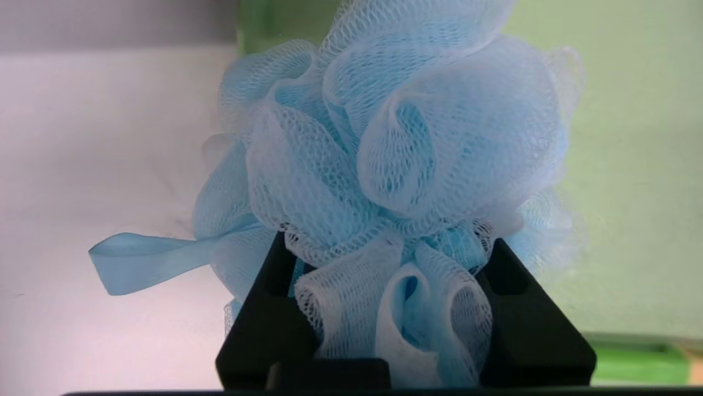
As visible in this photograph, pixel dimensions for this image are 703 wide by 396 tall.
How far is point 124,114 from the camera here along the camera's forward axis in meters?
0.18

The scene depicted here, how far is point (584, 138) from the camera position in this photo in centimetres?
16.2

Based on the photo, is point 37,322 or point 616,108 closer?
point 616,108

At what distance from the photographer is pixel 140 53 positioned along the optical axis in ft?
0.56

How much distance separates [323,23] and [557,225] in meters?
0.14

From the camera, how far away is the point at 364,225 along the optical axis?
0.10m

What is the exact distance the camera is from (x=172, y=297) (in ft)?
0.64

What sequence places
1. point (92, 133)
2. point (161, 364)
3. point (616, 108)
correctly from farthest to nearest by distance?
point (161, 364), point (92, 133), point (616, 108)

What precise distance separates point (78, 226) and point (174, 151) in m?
0.07

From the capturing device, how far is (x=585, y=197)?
167 mm

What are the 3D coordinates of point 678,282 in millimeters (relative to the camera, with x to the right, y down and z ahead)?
(159, 40, 170)

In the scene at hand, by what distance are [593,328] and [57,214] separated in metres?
0.29

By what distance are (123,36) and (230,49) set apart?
5.4 cm

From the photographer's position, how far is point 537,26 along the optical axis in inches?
6.10

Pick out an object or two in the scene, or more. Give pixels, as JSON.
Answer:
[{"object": "blue mesh bath sponge", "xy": [385, 138]}]

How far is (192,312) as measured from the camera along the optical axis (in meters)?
0.19

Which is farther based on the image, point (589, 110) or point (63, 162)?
point (63, 162)

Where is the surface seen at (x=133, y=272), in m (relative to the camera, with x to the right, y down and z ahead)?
(-0.119, 0.039, 0.192)
